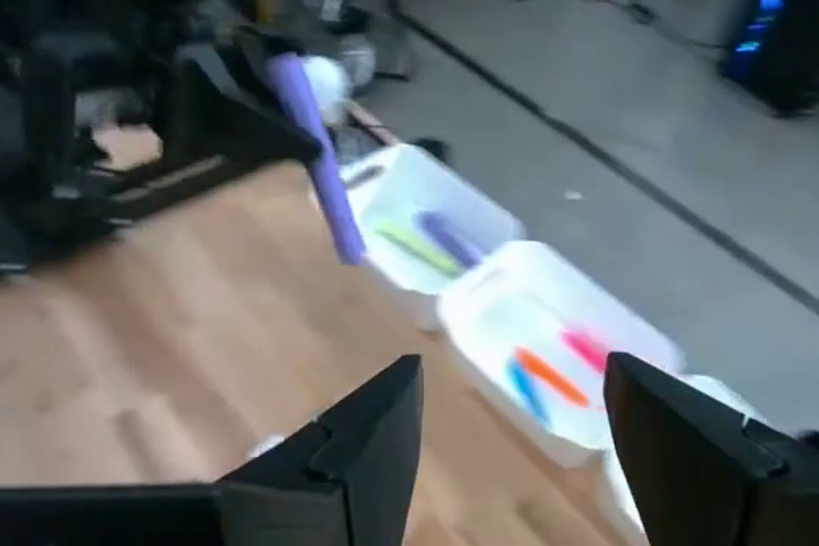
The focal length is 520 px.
- forward end effector travel left to the purple marker near (291, 81): 213 millimeters.
- forward end effector travel left to the orange marker near (537, 367): 367 millimeters.
- required lateral move for the orange marker near (537, 367): Right.
- the purple marker near (291, 81) up/down from approach axis (gripper frame): Up 63 millimeters.
